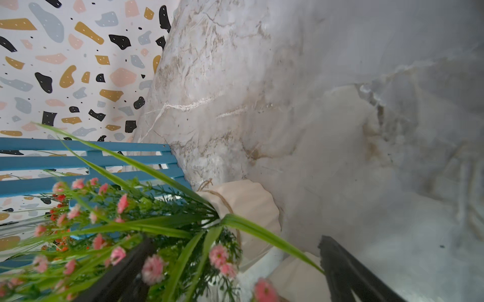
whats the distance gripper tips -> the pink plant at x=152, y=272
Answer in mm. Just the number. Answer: 47
